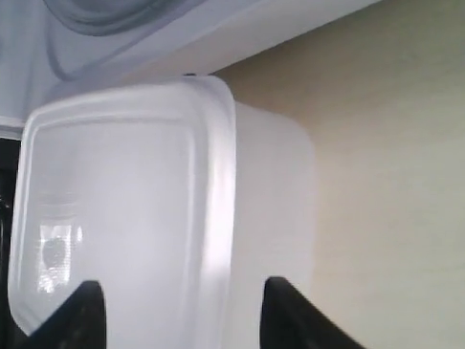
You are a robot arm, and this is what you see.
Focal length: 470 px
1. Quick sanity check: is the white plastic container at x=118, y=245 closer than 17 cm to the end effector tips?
yes
